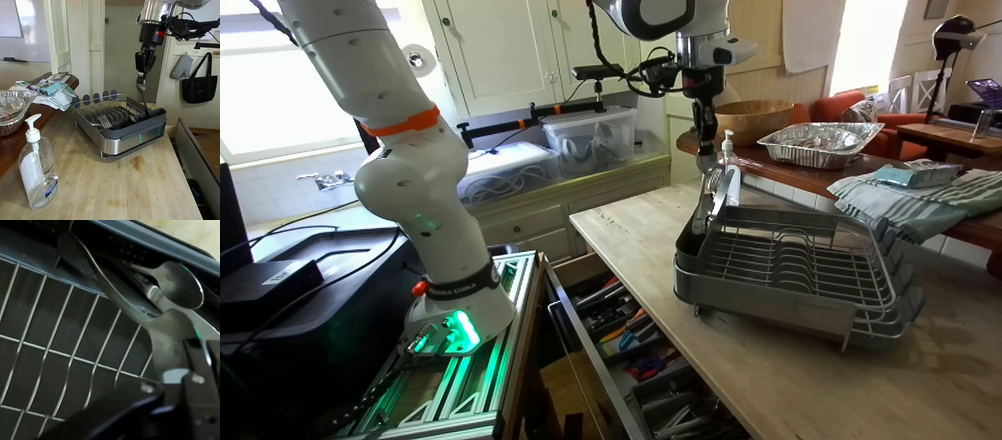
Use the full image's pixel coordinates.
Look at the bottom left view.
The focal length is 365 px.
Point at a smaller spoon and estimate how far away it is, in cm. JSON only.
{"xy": [180, 284], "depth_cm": 28.8}
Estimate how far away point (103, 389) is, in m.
0.459
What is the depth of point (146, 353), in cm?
45.2
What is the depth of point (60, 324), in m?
0.418
